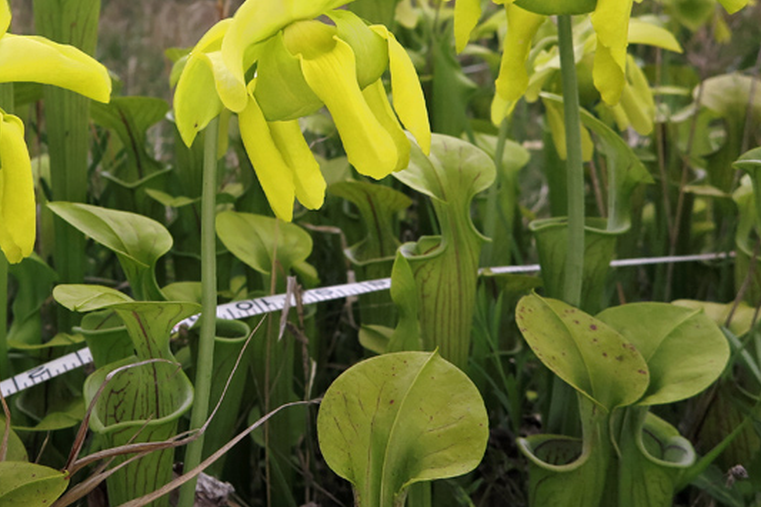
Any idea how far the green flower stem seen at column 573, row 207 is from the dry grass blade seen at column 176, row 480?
Approximately 148 millimeters.
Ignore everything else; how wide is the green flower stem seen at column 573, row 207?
Approximately 5 millimeters.
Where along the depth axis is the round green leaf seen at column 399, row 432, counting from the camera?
Approximately 242 millimeters.
